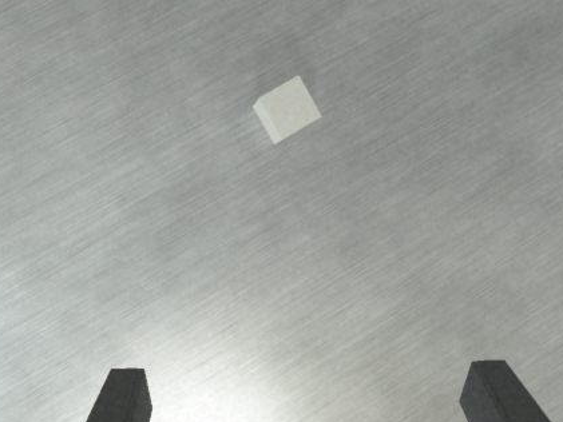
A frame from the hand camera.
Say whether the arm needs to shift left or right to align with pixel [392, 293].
Right

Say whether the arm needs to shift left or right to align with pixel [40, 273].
Left

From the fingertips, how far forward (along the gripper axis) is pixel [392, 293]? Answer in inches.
About 7.7 in

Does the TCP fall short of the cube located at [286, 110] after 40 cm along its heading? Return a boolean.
False

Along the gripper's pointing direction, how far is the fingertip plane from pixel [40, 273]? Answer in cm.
About 17.8 cm

